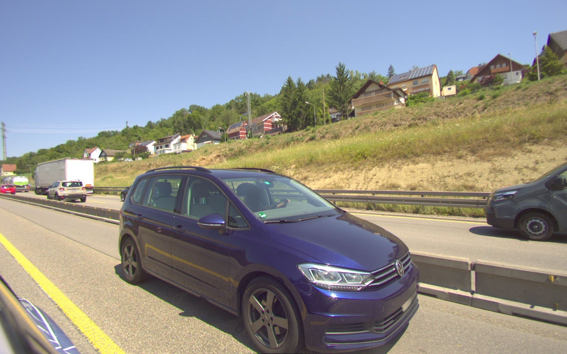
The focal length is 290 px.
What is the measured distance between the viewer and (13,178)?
2314 inches

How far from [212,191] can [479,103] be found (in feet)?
118

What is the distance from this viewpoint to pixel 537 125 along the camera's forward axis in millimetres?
15238

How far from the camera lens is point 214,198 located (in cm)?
476

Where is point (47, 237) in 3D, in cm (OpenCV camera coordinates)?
(-638, 163, 811)

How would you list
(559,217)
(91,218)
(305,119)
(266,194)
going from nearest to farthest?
1. (266,194)
2. (559,217)
3. (91,218)
4. (305,119)

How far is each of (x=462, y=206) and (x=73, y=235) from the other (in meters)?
12.4

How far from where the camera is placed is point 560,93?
26.5 meters

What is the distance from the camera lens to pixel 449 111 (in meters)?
33.2

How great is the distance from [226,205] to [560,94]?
114ft

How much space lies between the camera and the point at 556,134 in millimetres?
14323

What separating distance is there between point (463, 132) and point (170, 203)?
60.5 feet

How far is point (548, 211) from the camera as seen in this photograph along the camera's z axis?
653 centimetres

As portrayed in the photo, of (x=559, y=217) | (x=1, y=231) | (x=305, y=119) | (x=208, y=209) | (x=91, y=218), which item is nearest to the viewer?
(x=208, y=209)

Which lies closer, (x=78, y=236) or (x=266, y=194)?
(x=266, y=194)

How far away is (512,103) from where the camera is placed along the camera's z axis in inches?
1140

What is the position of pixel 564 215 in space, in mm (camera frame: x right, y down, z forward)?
(6172, 828, 6381)

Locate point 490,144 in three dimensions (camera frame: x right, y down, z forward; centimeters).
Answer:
(1137, -164, 1589)

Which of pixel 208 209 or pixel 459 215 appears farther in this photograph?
pixel 459 215

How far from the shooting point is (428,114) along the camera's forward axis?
114 ft

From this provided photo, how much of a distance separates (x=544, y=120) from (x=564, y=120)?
0.80 m

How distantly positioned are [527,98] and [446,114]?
22.9 feet

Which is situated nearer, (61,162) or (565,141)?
(565,141)
